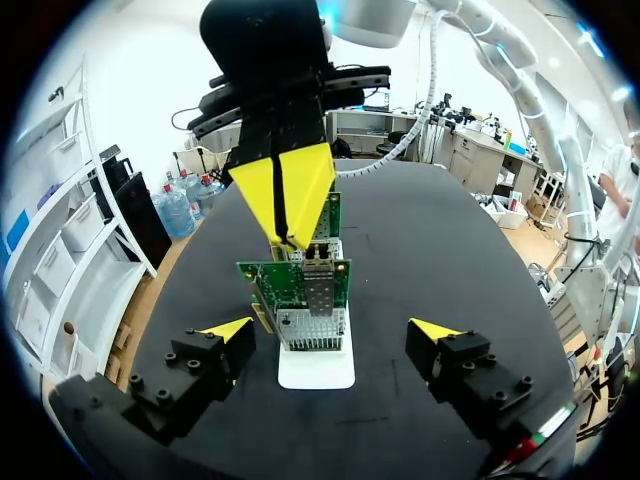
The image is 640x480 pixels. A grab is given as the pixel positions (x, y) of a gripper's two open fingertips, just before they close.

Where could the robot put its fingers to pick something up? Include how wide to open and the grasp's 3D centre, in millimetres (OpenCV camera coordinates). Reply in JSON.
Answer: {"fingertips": [[229, 291], [367, 281]], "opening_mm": 90, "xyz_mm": [-21, 27, 126]}

